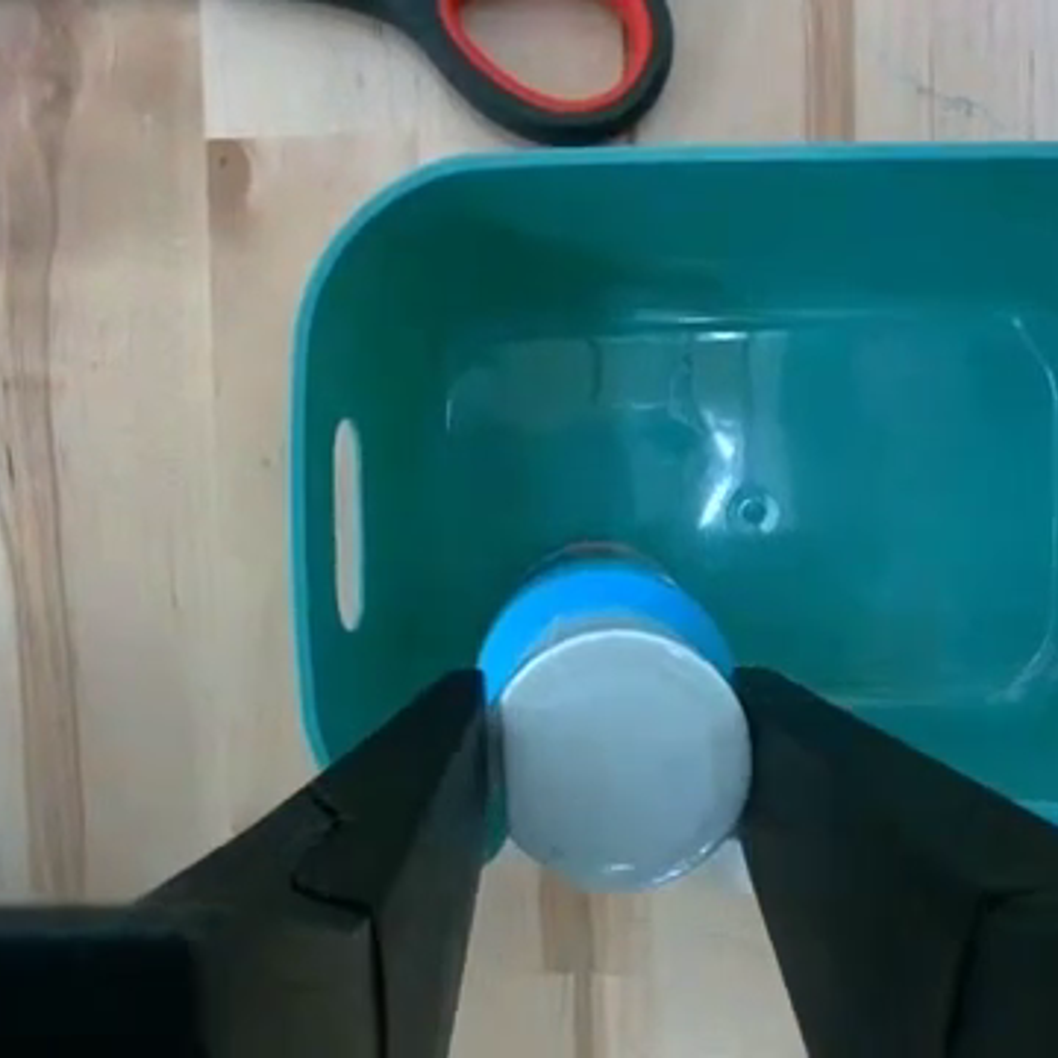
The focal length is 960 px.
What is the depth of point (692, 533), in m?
0.192
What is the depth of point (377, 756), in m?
0.081
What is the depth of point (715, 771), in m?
0.094
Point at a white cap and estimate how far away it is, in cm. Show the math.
Position in the image: (609, 747)
Opposite edges: (623, 624), (623, 889)
Apparent span = 889 - 624 = 265 px
True span ≈ 2.7 cm
Distance from the camera = focal length · true span / apparent span = 960 · 2.7 / 265 = 9.8 cm
